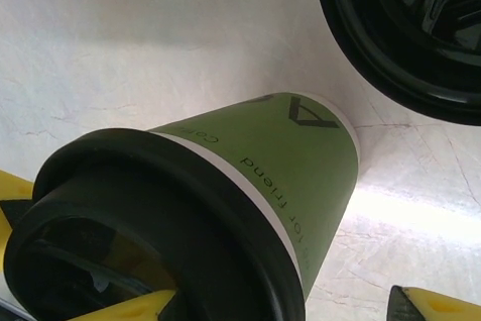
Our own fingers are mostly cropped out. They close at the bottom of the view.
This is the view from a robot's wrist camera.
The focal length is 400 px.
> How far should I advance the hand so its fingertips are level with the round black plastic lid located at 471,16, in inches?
1.8 in.
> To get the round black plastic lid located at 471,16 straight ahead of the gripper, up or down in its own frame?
Up.
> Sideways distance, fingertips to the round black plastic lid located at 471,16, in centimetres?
5.0 cm to the right.
